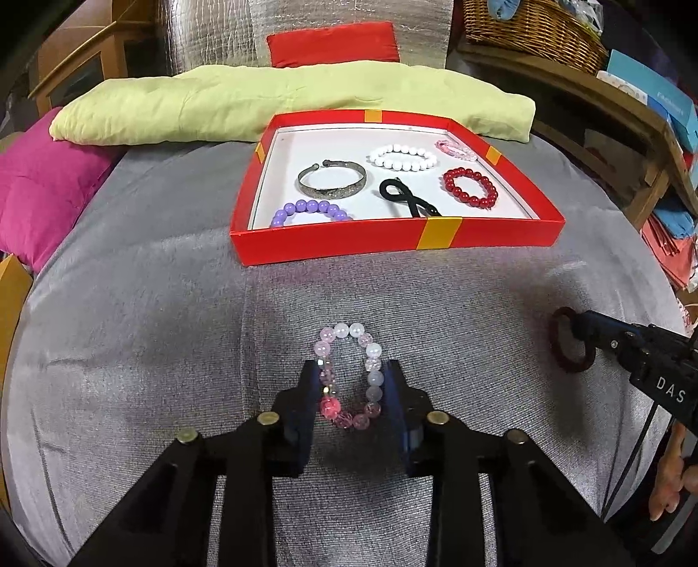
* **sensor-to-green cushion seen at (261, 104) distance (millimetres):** 278
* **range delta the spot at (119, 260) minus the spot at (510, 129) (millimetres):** -190
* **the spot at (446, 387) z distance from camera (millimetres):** 123
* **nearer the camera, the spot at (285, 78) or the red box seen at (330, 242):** red box seen at (330, 242)
